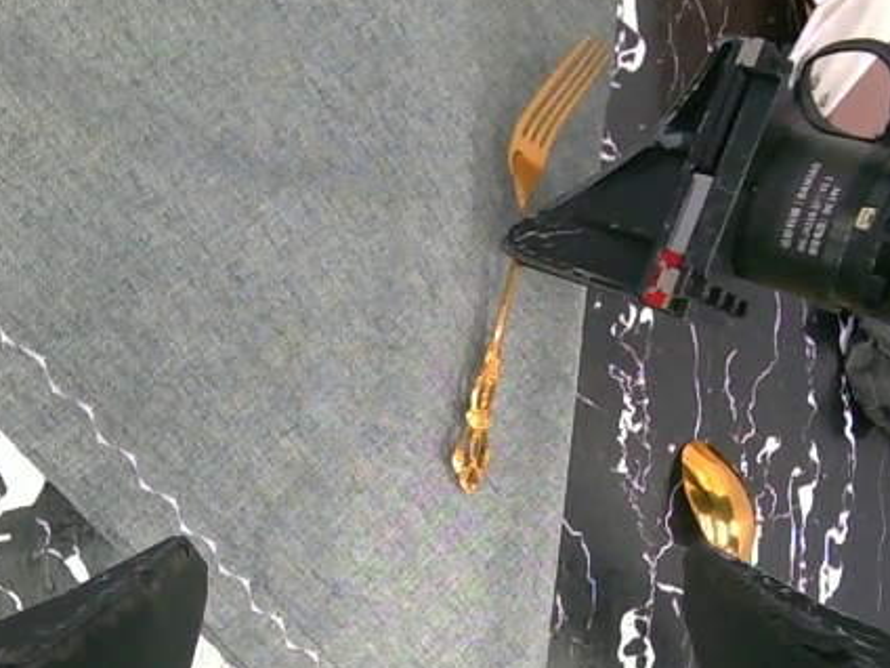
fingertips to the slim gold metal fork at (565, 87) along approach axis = 28.4 cm
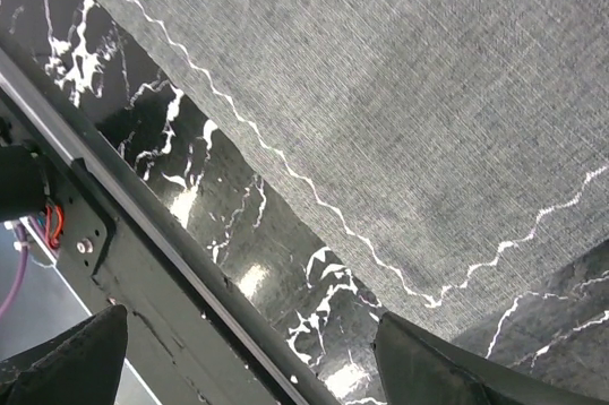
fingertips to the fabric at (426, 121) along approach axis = 9.7 cm
